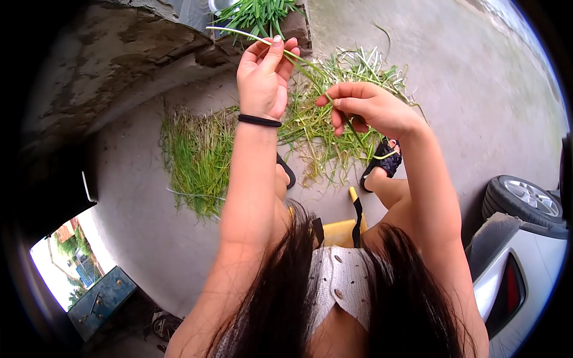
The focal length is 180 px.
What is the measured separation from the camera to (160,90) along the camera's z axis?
0.667 meters

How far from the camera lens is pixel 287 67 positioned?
0.718 ft

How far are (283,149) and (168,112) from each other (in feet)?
2.396

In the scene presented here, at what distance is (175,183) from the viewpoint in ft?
3.049

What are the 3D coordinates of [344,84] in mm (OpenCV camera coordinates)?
(67, -127, 217)

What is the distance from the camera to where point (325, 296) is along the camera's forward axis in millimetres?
201

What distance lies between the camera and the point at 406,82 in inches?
22.87

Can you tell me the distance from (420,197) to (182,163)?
100.7 centimetres

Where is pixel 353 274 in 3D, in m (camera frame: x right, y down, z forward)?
(0.093, 0.153, 0.253)

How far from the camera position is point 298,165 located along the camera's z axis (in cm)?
77.2

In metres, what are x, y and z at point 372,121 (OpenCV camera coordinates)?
(0.094, -0.069, 0.200)

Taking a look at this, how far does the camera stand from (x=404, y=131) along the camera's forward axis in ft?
0.623

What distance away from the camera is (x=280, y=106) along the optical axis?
0.221m

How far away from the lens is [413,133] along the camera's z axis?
18.6 cm
